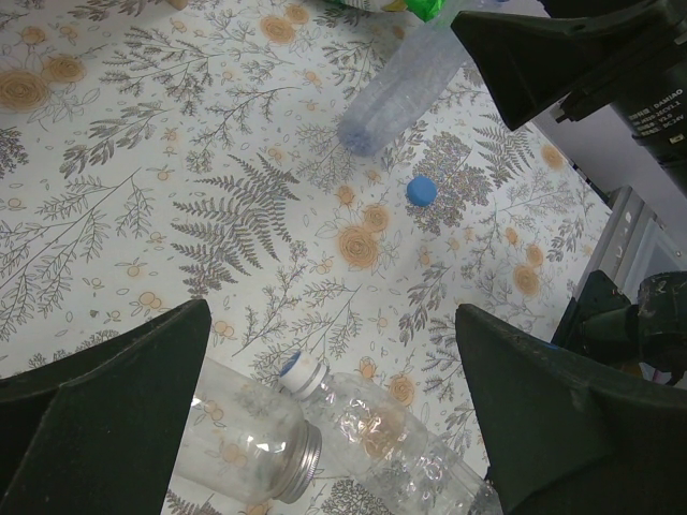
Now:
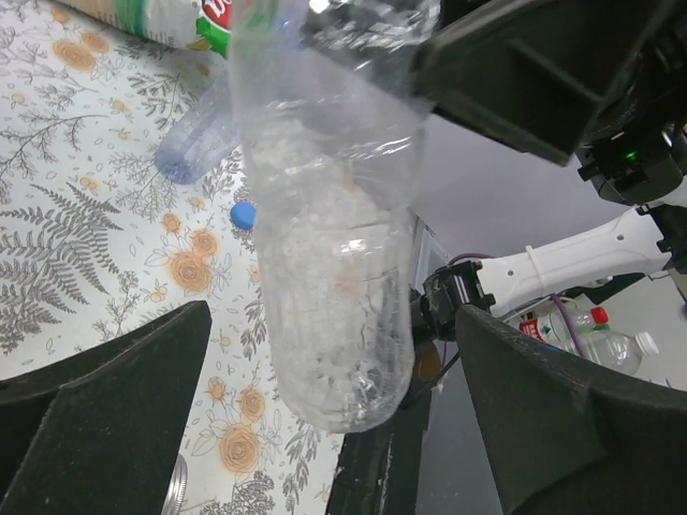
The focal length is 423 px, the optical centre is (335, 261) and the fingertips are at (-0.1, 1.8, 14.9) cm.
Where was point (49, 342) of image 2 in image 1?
[226, 299]
